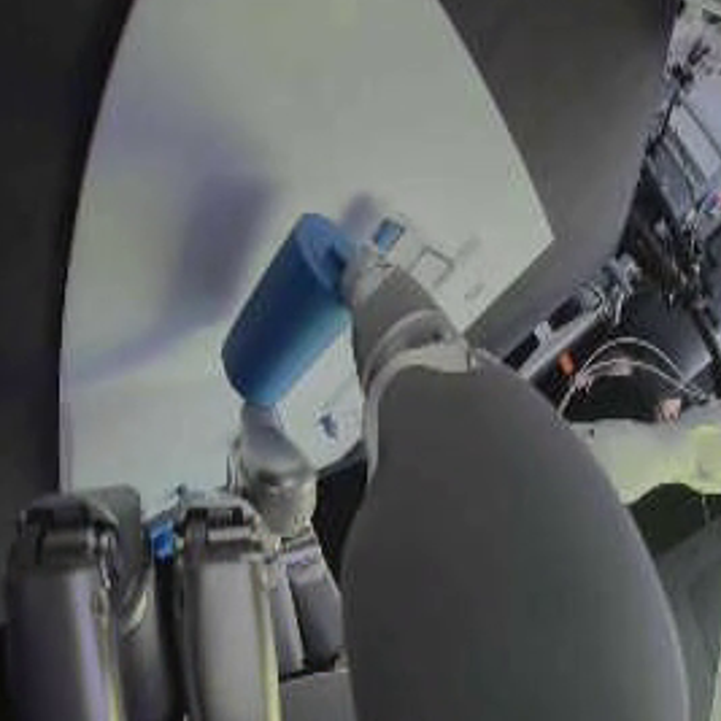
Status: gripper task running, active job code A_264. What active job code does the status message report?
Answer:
The active job code is A_264.
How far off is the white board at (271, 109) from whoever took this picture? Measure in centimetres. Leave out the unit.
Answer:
10.6
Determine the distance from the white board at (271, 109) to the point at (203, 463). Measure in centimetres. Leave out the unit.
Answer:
20.8
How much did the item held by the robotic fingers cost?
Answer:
The photo gives no indication of its price, so I can't tell.
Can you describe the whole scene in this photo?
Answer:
A grey robotic hand is holding a blue cylinder between its fingertips, above a white surface with a few small printed markings. Dark areas border the white surface, and cables and assorted equipment clutter the background on the right.
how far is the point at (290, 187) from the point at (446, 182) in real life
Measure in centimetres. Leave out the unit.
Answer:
9.0
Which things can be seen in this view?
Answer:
A grey robotic hand, a blue cylinder, a white surface with small markings, and some cables and equipment in the background are in view.
